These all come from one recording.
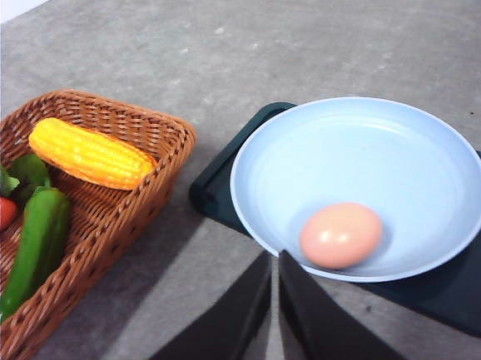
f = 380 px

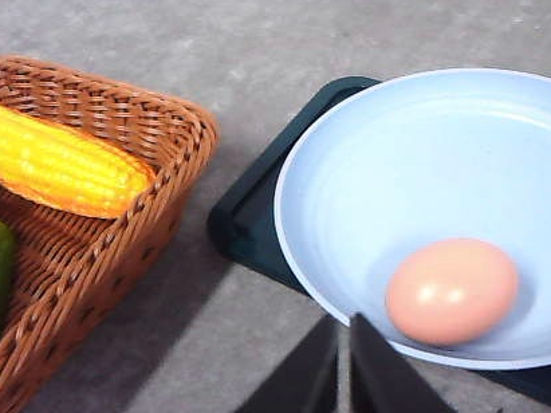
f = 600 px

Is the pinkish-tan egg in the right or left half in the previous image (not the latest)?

Right

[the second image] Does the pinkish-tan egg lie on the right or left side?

Right

